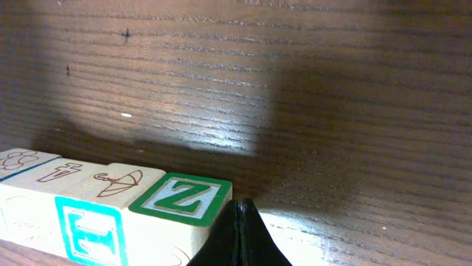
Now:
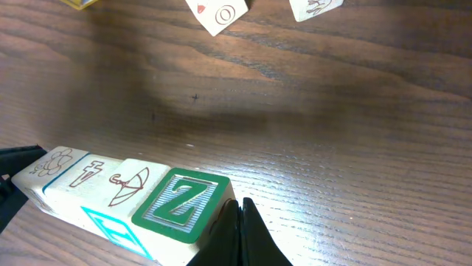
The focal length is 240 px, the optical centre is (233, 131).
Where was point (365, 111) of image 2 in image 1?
[426, 45]
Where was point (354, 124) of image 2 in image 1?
[402, 70]
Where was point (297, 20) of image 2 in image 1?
out of view
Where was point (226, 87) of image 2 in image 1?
[175, 13]
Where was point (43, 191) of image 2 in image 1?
moved
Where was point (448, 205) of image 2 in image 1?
out of view
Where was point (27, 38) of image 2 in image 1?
out of view
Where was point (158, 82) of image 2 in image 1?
[66, 11]
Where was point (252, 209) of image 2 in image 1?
on the gripper
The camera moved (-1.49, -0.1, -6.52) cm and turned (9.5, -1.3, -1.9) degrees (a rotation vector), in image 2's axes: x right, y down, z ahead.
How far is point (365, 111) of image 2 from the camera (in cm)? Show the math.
Match in image 1: (426, 45)
Lens distortion: small
Corrected for the turn = (426, 45) rotated by (-9.5, 1.3, 1.9) degrees = (429, 93)
Parallax in x = 429 - 365 = 64 px
Pixels from centre = 429 - 233 = 196 px
Depth = (focal length × move right - pixels from centre × move ahead) / parallax = (240 × (-1.49) - 196 × (-6.52)) / 64 = (-357.6 - (-1277.92)) / 64 = 920.32 / 64 = 14.4 cm
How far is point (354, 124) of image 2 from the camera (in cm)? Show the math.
Match in image 1: (402, 70)
Lens distortion: small
Corrected for the turn = (402, 70) rotated by (-9.5, 1.3, 1.9) degrees = (407, 116)
Parallax in x = 407 - 354 = 53 px
Pixels from centre = 407 - 233 = 174 px
Depth = (focal length × move right - pixels from centre × move ahead) / parallax = (240 × (-1.49) - 174 × (-6.52)) / 53 = (-357.6 - (-1134.48)) / 53 = 776.88 / 53 = 14.7 cm
